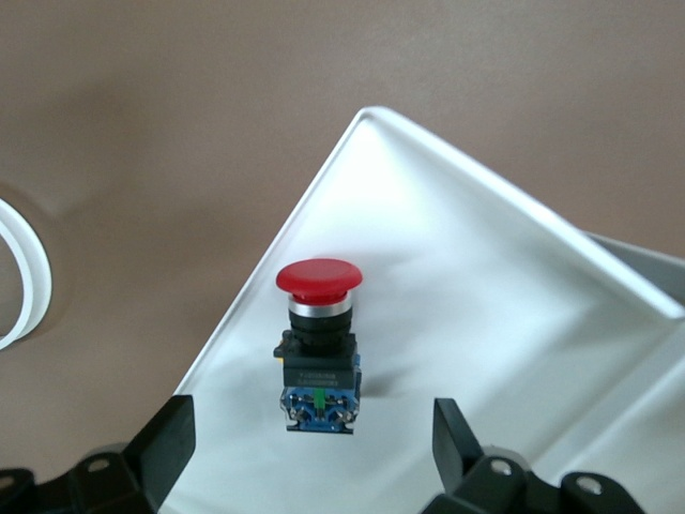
Measured from the camera, the drawer @ x=460, y=322 is 220 millimeters away.
In this image, the depth of the point at x=17, y=369 is roughly 413 millimeters.
Along the camera's viewing axis, the button @ x=318, y=333 is 183 millimeters out.
